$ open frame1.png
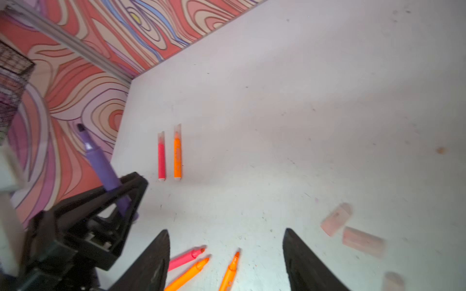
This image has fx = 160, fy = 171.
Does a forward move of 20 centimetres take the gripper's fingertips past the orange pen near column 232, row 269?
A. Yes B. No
A. Yes

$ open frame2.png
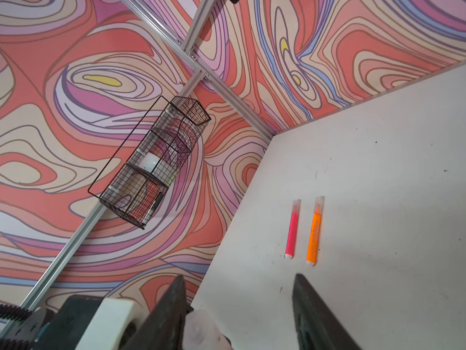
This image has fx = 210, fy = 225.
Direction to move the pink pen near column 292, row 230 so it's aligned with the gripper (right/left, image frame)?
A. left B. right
A. left

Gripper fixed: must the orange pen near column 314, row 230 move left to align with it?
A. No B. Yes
B. Yes

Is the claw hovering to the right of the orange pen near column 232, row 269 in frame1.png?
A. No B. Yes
A. No

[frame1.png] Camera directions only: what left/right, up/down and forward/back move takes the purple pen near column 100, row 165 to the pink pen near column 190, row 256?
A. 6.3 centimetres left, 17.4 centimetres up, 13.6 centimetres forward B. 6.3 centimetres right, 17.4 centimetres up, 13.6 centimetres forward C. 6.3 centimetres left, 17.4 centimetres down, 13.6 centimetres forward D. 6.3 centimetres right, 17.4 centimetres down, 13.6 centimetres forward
D. 6.3 centimetres right, 17.4 centimetres down, 13.6 centimetres forward

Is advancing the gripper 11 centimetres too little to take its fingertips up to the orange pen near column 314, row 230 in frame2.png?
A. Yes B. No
A. Yes

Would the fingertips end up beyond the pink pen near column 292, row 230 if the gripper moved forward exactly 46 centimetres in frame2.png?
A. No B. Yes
B. Yes

